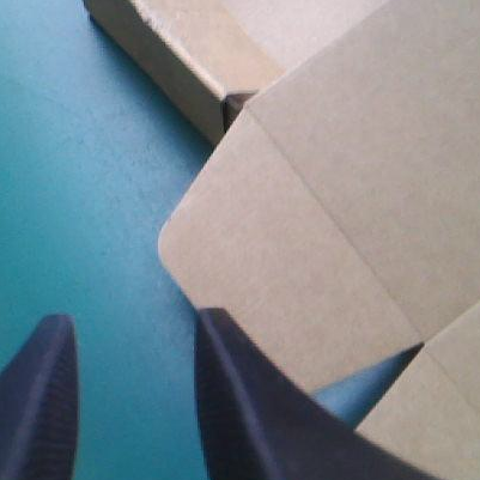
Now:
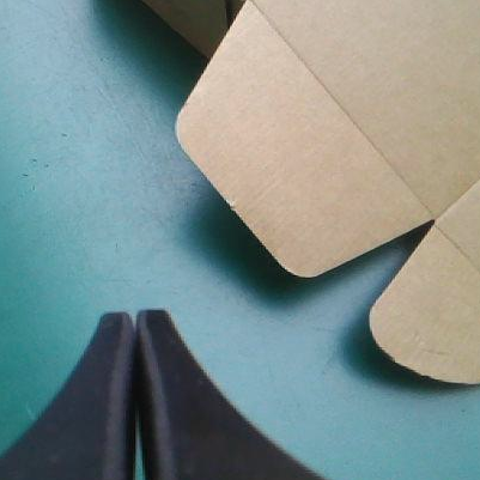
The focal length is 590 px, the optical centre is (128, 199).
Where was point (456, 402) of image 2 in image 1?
out of view
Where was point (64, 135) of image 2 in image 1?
[100, 258]
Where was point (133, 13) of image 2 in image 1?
[160, 111]
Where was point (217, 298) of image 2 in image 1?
hidden
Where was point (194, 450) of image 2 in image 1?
on the gripper
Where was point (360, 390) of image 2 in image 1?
out of view
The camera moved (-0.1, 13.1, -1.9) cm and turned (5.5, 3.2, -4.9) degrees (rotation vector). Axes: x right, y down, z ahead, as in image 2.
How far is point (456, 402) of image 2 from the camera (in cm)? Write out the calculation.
Match in image 1: out of view, so can't triangulate
Depth by eye ≈ 35.5 cm
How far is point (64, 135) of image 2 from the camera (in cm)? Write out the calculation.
Match in image 1: (100, 258)
Lens distortion: small
Corrected for the turn = (100, 258) rotated by (-5.5, -3.2, 4.9) degrees = (59, 312)
Shift in y = 312 − 135 = 177 px
Pixels from centre = 312 − 199 = 113 px
Depth = (focal length × move down − pixels from centre × move ahead) ÷ shift = (590 × 13.1 − 113 × (-1.9)) ÷ 177 = (7729 − (-214.7)) ÷ 177 = 7943.7 ÷ 177 = 44.9 cm
